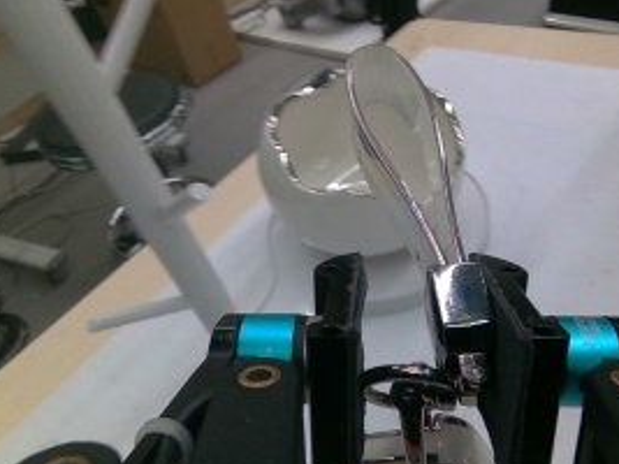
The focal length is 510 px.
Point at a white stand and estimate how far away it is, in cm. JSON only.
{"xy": [33, 17], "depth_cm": 15.3}
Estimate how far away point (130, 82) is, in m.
1.125
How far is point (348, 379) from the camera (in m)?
0.079
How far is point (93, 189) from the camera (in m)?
1.712
